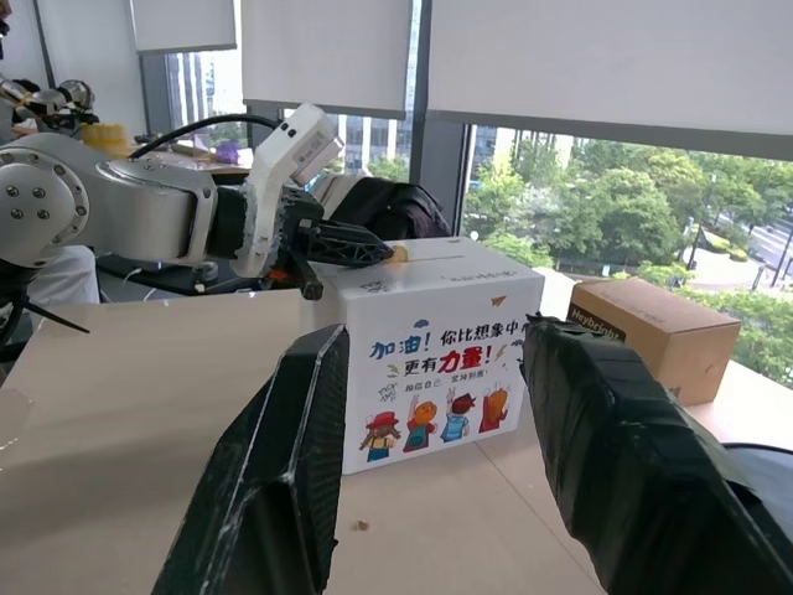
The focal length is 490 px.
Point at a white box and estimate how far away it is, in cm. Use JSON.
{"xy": [436, 321], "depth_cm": 35.2}
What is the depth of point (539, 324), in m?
0.097
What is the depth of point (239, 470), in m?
0.061
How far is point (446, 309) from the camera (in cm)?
35.1
